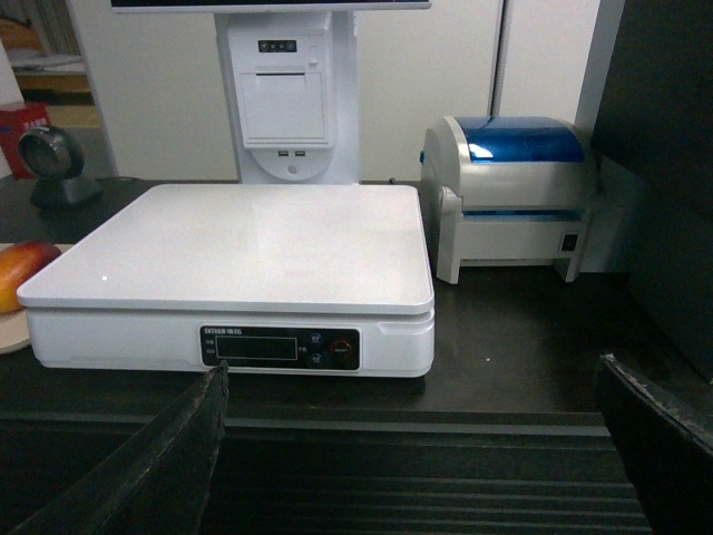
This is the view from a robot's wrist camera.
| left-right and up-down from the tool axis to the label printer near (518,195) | 15 centimetres to the right; 10 centimetres down. |
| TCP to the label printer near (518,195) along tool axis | 39 centimetres. |
